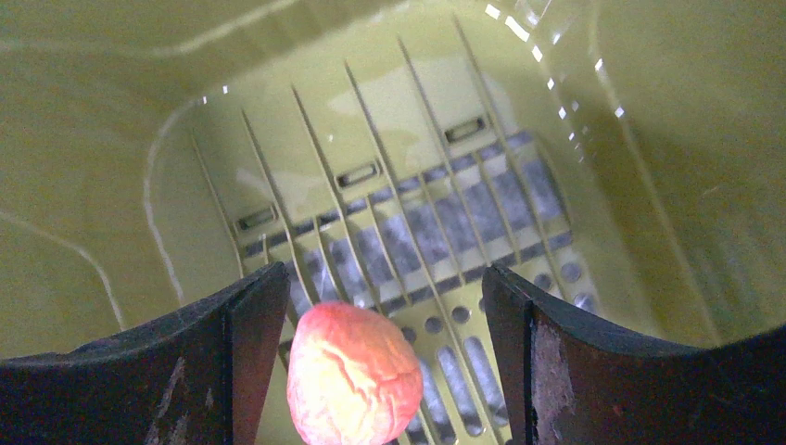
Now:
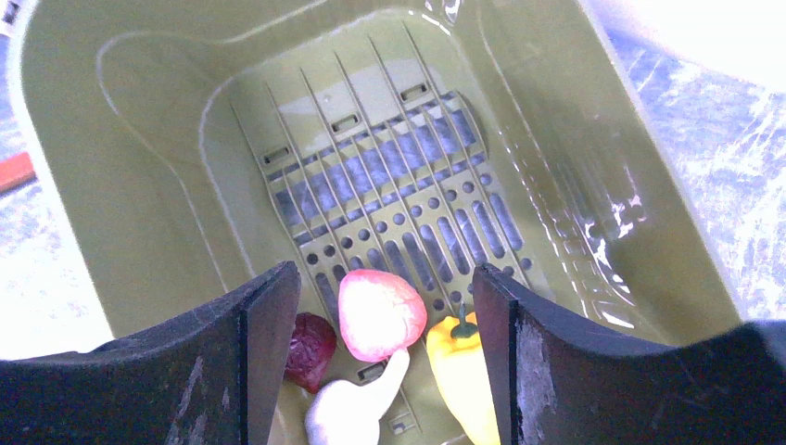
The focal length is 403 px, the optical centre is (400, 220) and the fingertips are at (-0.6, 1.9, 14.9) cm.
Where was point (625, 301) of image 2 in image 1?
out of view
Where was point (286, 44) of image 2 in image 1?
[272, 49]
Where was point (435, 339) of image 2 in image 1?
out of view
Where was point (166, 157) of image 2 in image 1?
[74, 237]
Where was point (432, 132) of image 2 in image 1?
[491, 195]
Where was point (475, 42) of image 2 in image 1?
[571, 50]
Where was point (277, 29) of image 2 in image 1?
[253, 28]
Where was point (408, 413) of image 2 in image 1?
out of view
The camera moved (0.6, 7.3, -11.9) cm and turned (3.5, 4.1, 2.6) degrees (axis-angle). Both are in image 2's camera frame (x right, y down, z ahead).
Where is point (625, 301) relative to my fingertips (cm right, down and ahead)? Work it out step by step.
In image 1: out of view, so can't triangulate
Depth by eye ≈ 27.2 cm
Right of the camera = (x − centre x) × depth / focal length = (625 − 400) × 27.2 / 403 = 15.2 cm
Down from the camera = (y − centre y) × depth / focal length = (301 − 220) × 27.2 / 403 = 5.5 cm
Offset = (right, down, depth) − fingertips = (15.2, 5.5, 27.2) − (-0.6, 1.9, 14.9) = (15.8, 3.6, 12.3) cm
Would the fingertips close on that exact spot? no
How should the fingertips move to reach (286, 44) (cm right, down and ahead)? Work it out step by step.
In image 1: (272, 49)
Lens distortion: small
With the camera's turn undone = (272, 49) rotated by (-3.5, -4.1, -2.6) degrees = (236, 80)
Parallax in x = 236 − 286 = -50 px
Pixels from centre = 236 − 400 = -164 px
Depth = (focal length × move right − pixels from centre × move ahead) / parallax = (403 × 0.6 − (-164) × (-11.9)) / (-50) = (241.8 − 1951.6) / (-50) = -1709.8 / (-50) = 34.2 cm
Right of the camera ≈ -9.7 cm
Down from the camera ≈ -15.1 cm
Offset = (right, down, depth) − fingertips = (-9.7, -15.1, 34.2) − (-0.6, 1.9, 14.9) = (-9.1, -17.0, 19.3) cm
Would the fingertips close on that exact spot? no
